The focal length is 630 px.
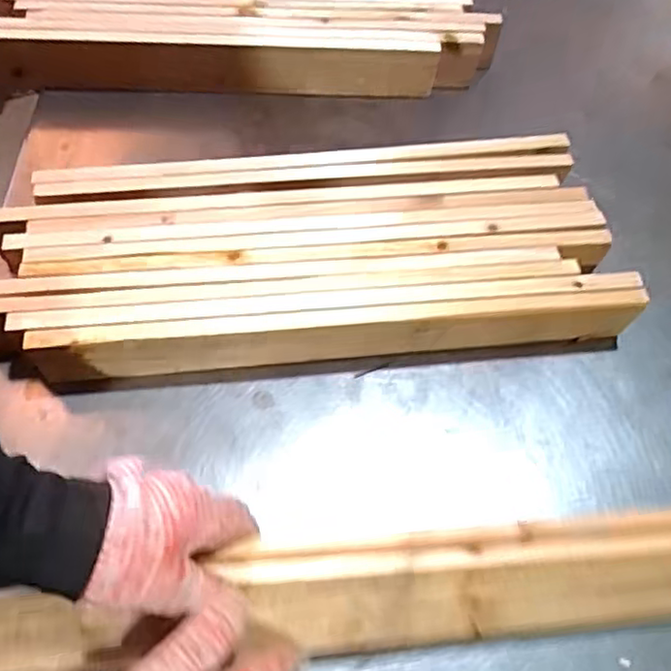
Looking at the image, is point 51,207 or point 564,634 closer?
point 564,634

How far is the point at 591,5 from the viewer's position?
80.8 centimetres

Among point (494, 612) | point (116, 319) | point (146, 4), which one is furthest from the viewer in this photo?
point (146, 4)

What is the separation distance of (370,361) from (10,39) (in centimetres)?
49.0

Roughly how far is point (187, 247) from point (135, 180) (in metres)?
0.09

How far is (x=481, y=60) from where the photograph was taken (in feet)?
2.31

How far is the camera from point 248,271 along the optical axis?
0.51 meters

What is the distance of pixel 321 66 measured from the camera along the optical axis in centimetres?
66.8

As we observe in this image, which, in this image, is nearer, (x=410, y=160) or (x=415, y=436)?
(x=415, y=436)

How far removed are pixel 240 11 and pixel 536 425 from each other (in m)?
0.52

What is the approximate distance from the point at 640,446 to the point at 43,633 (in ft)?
1.47

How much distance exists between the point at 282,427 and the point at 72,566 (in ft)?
0.67

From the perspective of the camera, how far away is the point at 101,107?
69.3 centimetres

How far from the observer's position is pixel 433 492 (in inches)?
19.27

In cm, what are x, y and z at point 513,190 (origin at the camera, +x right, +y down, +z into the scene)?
(15.9, -12.9, 56.7)

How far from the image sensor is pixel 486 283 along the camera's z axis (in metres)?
0.51

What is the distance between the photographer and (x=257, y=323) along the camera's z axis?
0.48 meters

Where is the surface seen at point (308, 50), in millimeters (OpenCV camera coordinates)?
(-27, -293, 653)

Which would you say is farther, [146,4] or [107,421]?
[146,4]

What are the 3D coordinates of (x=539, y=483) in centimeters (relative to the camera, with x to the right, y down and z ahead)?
(15.9, 11.5, 49.3)

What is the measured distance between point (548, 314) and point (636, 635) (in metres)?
0.24

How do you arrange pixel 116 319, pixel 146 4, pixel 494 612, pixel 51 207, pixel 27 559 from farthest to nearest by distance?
pixel 146 4, pixel 51 207, pixel 116 319, pixel 494 612, pixel 27 559

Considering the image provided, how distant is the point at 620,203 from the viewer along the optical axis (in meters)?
0.65
